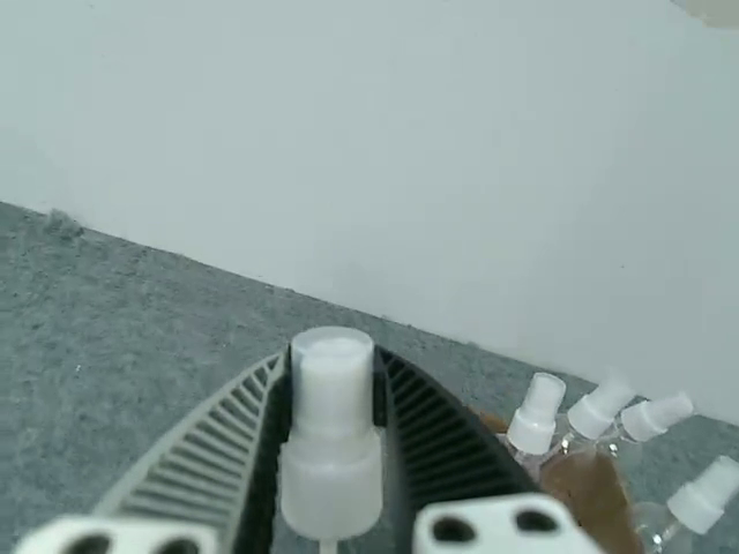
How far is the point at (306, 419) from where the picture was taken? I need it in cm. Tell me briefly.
Maybe 12.4 cm.

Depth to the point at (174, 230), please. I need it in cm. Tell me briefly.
Roughly 48.1 cm from the viewpoint.

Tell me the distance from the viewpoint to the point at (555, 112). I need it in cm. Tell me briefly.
Depth: 41.8 cm.

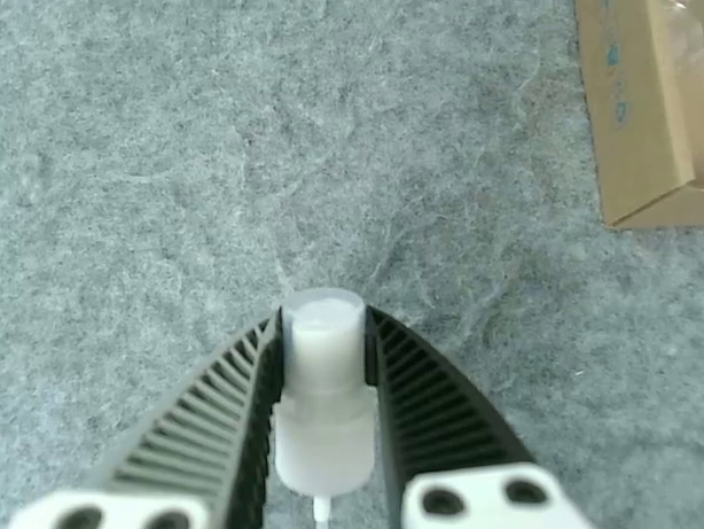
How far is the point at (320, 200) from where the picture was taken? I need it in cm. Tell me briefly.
Maybe 20.7 cm.

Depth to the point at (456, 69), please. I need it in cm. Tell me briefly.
Roughly 21.4 cm from the viewpoint.

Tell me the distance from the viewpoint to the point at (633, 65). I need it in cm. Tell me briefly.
Depth: 17.7 cm.

